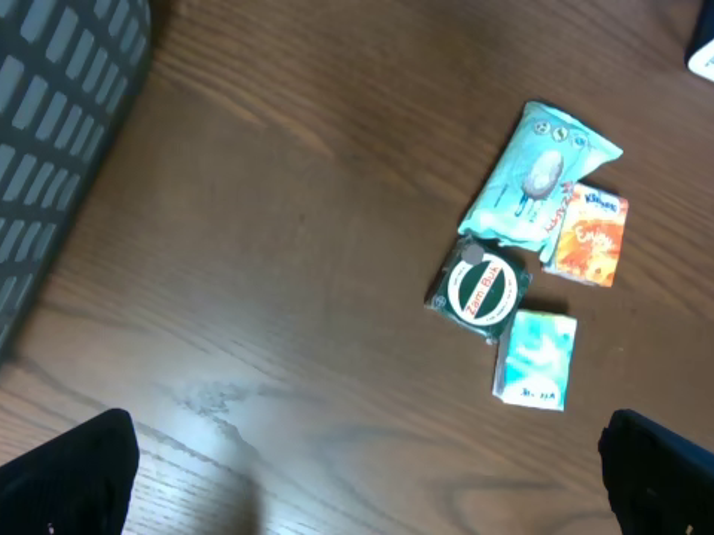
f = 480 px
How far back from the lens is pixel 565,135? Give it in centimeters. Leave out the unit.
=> 37.5
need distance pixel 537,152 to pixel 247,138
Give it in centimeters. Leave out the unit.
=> 22.9
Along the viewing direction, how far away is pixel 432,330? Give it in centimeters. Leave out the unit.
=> 39.7
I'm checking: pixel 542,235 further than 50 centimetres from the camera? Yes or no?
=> No.
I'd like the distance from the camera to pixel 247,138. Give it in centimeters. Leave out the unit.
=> 38.5
